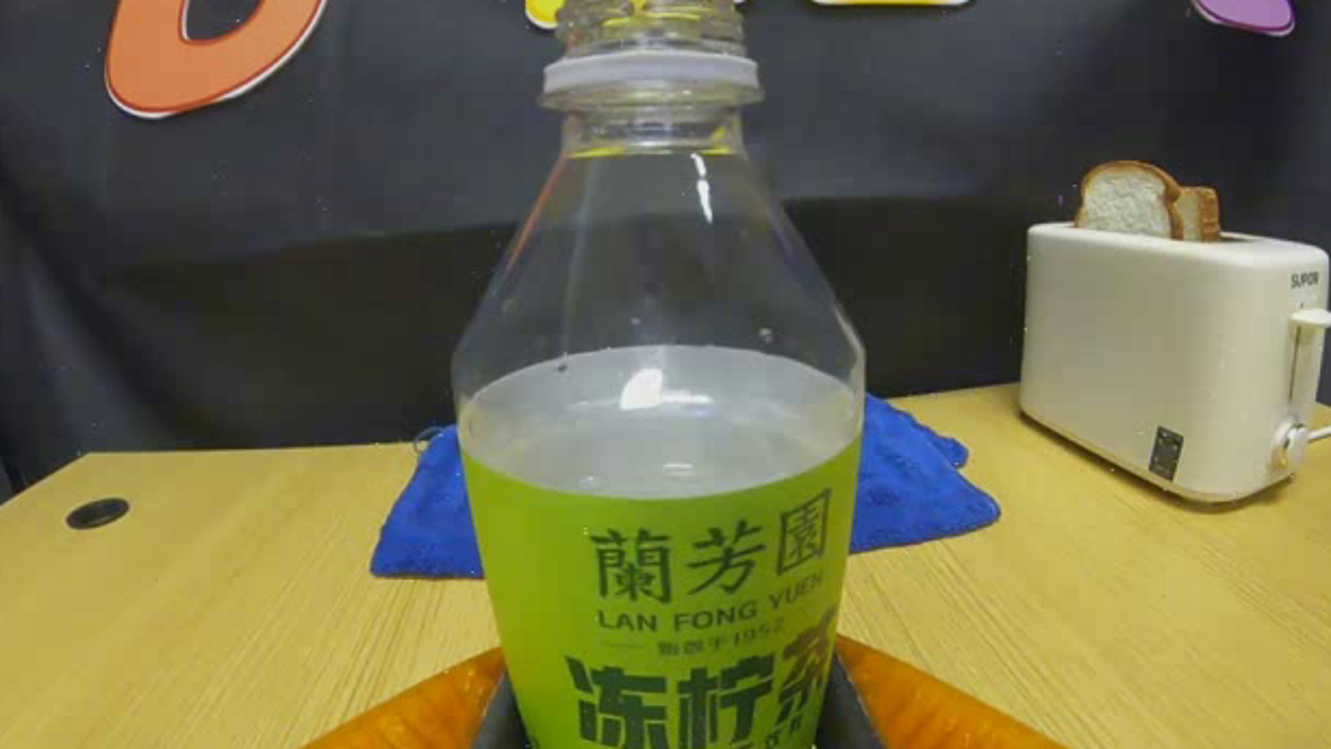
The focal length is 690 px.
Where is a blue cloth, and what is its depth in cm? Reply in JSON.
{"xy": [917, 500], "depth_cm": 34.1}
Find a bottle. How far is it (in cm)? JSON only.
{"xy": [656, 370], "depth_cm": 8.4}
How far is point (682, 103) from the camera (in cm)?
9.0
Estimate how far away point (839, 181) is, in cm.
44.9
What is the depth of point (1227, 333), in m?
0.26
